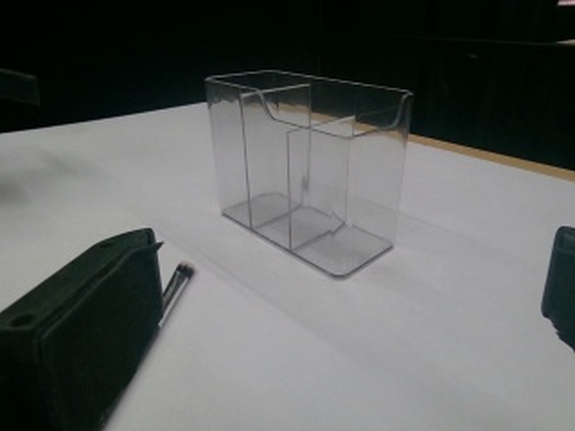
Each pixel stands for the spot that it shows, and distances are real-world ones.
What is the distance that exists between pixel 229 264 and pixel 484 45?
3.656 feet

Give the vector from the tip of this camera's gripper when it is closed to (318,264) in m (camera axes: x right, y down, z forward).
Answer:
(0.003, 0.024, 0.128)

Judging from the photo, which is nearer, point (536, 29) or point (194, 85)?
point (194, 85)

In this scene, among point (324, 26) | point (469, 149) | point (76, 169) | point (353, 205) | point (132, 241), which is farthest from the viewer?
point (324, 26)

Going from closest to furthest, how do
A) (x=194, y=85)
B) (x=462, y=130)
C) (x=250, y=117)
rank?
1. (x=250, y=117)
2. (x=194, y=85)
3. (x=462, y=130)

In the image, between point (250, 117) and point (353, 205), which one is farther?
point (250, 117)

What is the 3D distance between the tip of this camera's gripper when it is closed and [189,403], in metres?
0.10

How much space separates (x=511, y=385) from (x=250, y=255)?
0.531 ft

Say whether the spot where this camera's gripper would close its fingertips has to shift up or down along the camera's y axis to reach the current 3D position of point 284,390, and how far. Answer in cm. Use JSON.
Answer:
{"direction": "down", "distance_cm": 6.7}

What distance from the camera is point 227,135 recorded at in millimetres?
266

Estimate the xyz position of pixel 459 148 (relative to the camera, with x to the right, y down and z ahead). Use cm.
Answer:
(23.7, -9.3, 52.3)

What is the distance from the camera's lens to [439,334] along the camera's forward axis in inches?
7.45

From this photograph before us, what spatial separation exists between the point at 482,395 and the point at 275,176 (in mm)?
157

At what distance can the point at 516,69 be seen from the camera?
5.685 ft

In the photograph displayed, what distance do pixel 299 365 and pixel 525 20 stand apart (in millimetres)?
2083

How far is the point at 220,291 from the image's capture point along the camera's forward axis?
0.740 ft

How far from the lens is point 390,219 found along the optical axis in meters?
0.24

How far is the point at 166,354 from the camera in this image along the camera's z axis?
0.18 meters

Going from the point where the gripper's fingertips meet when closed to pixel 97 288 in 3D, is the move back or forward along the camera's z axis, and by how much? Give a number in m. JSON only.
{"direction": "back", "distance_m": 0.043}

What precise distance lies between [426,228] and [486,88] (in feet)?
6.28

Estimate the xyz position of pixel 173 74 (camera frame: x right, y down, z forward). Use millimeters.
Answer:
(-260, -324, 914)

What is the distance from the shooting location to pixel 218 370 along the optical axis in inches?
6.91

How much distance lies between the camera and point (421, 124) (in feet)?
5.24

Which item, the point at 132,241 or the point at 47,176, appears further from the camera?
the point at 47,176

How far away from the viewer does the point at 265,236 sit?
0.898 feet

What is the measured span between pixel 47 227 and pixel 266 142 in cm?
18.5

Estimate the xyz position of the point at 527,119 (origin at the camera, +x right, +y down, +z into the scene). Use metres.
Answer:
(1.153, -0.463, 1.788)
